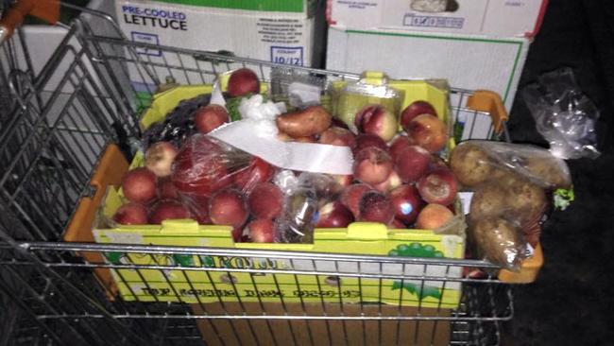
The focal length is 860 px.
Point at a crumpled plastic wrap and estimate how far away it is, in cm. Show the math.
Position in the image: (215, 167)
Edges: (173, 164), (274, 170)
Size in pixels = √((274 - 173)² + (170 - 164)²) = 101 px
Actual size ≈ 15.4 cm
Distance = focal length × actual size / size in pixels = 860 × 15.4 / 101 = 131.1 cm
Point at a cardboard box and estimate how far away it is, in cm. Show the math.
Position in the image: (432, 58)
Edges: (328, 46), (522, 65)
Size in pixels = √((522 - 328)² + (65 - 46)²) = 195 px
Actual size ≈ 36.7 cm
Distance = focal length × actual size / size in pixels = 860 × 36.7 / 195 = 161.9 cm
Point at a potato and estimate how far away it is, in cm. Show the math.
Position in the image: (304, 122)
Edges: (277, 126), (332, 117)
Size in pixels = √((332 - 277)² + (126 - 117)²) = 56 px
Actual size ≈ 8.7 cm
Distance = focal length × actual size / size in pixels = 860 × 8.7 / 56 = 133.6 cm
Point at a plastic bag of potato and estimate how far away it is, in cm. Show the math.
Position in the image: (507, 195)
Edges: (506, 143), (508, 268)
Size in pixels = √((508 - 506)² + (268 - 143)²) = 125 px
Actual size ≈ 18.4 cm
Distance = focal length × actual size / size in pixels = 860 × 18.4 / 125 = 126.6 cm
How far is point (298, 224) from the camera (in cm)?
126.6
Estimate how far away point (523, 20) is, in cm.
152.2
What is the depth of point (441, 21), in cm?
154.8
